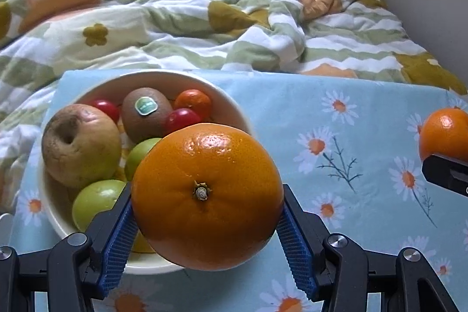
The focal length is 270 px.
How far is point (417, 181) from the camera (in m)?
0.247
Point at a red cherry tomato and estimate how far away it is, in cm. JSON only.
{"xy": [180, 119], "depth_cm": 22.5}
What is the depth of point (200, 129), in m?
0.097
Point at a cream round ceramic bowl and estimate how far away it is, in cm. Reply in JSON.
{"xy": [170, 83], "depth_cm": 27.5}
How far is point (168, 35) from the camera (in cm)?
65.3
